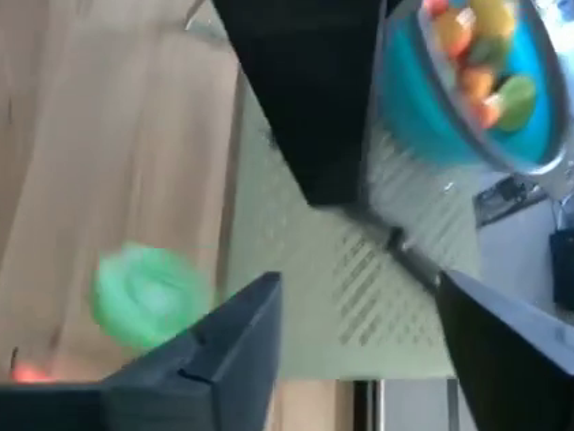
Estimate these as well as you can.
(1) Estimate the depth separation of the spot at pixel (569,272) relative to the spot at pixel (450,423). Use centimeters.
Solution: 72.3 cm.
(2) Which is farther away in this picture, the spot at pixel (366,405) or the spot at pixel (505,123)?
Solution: The spot at pixel (366,405).
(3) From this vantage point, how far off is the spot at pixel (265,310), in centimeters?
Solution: 8.6 cm.
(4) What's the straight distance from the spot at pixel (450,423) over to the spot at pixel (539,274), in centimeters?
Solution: 116.0 cm.
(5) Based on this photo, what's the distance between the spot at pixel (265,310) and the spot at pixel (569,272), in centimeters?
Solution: 301.8 cm.
